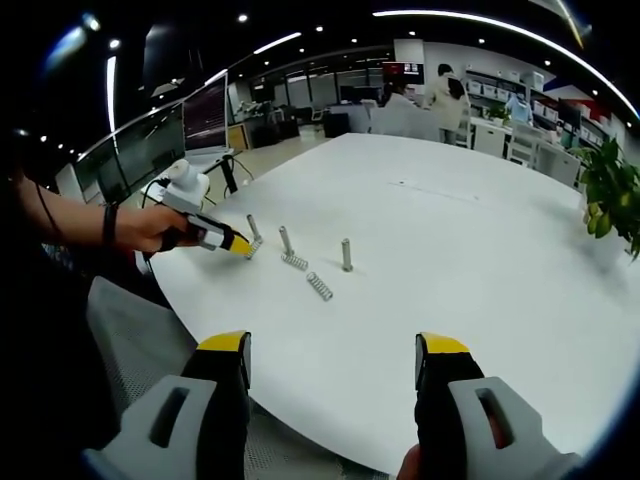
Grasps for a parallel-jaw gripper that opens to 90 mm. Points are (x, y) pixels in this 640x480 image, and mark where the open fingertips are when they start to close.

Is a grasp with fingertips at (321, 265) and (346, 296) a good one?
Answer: No

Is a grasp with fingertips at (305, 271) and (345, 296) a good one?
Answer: Yes

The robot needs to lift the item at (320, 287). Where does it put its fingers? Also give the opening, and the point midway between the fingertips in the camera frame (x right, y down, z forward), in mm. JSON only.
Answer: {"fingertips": [[295, 278], [345, 288]], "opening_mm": 81, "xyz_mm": [-13, 60, 319]}

